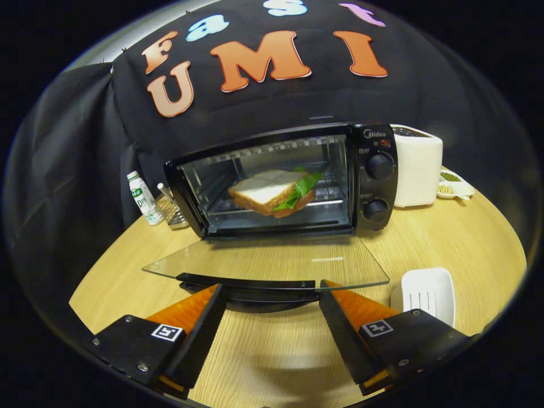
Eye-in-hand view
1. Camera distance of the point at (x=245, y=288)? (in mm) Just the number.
146
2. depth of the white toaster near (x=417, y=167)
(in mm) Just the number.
244
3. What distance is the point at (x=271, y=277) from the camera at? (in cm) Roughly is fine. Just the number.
25
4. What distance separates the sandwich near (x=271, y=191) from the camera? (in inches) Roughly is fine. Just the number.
10
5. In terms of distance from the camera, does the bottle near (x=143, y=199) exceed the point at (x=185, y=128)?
No.
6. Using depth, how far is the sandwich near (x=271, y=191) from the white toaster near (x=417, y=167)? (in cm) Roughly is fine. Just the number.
26
